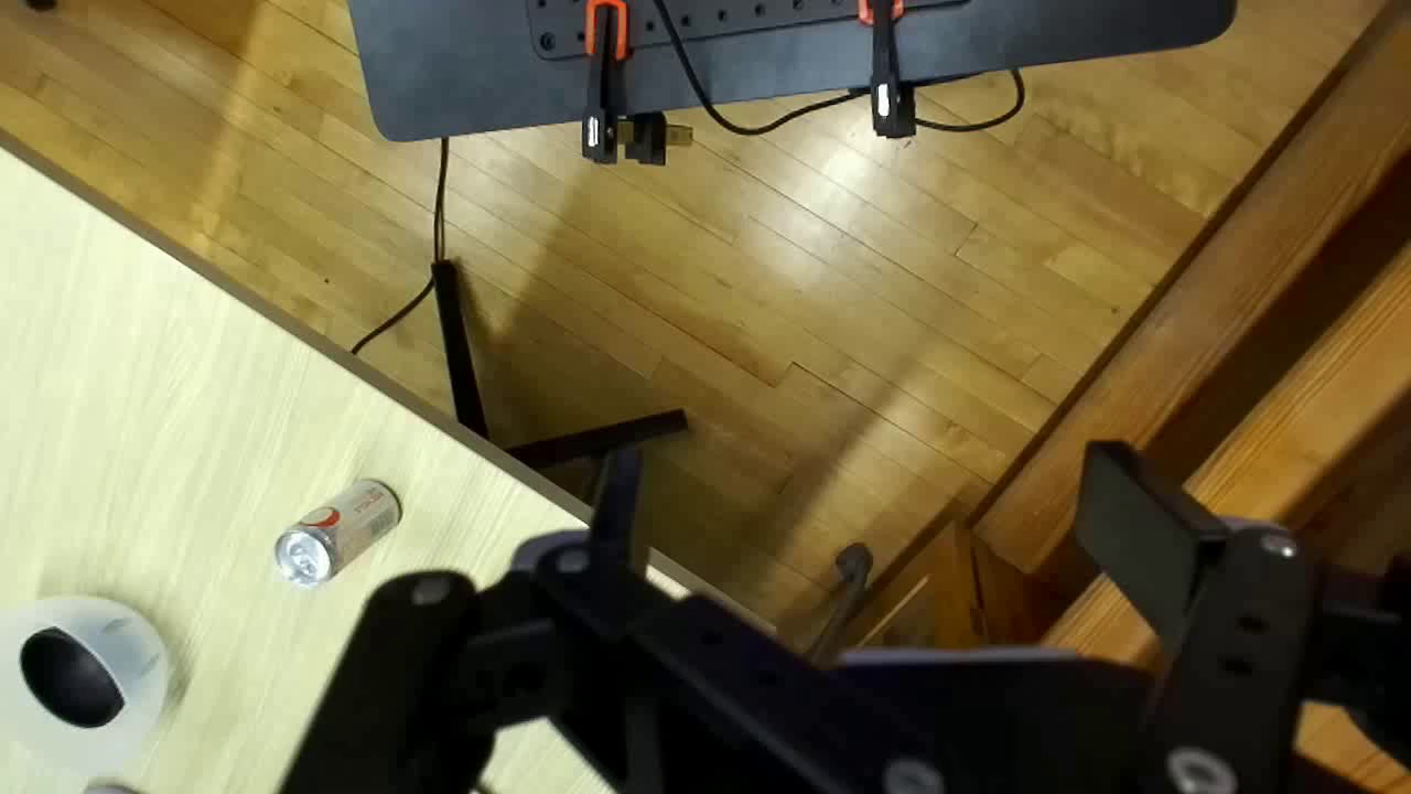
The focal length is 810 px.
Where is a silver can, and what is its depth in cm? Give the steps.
Location: (335, 533)
Opposite edges: (319, 508), (355, 556)
Span in the image = √((355 - 319)² + (556 - 508)²) = 60 px
Physical span ≈ 5.1 cm
Distance = focal length · physical span / span in the image = 810 · 5.1 / 60 = 68.8 cm
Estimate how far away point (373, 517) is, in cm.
72.4
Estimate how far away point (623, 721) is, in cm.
10.0
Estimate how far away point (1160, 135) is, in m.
1.108
